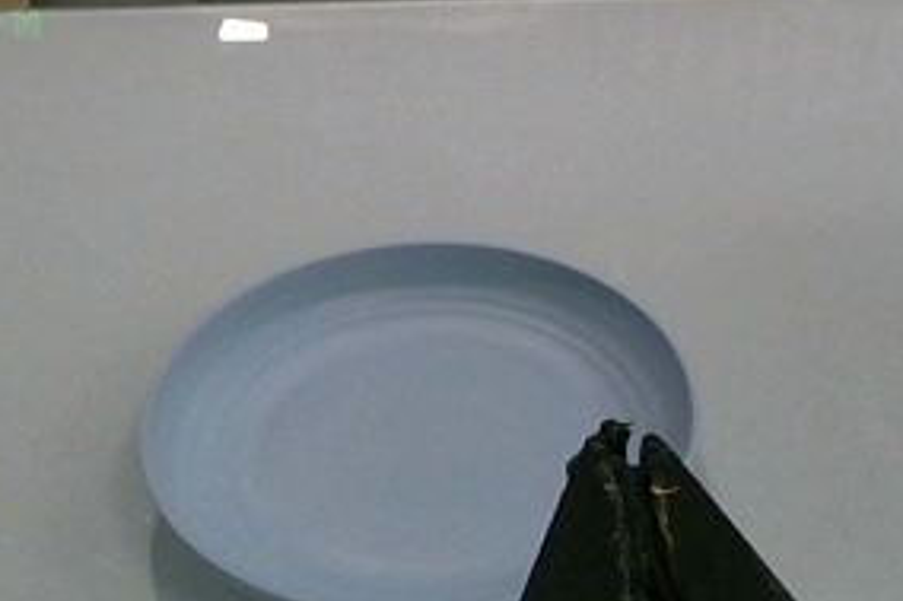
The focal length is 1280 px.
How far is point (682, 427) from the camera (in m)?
0.458
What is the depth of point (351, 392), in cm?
49.3
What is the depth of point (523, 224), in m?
0.603
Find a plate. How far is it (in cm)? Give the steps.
Location: (360, 440)
Edge pixels: (141, 432), (688, 432)
Span in the image = 688 - 141 = 547 px
True span: about 19.4 cm
Distance = focal length * true span / span in the image = 1280 * 19.4 / 547 = 45.4 cm
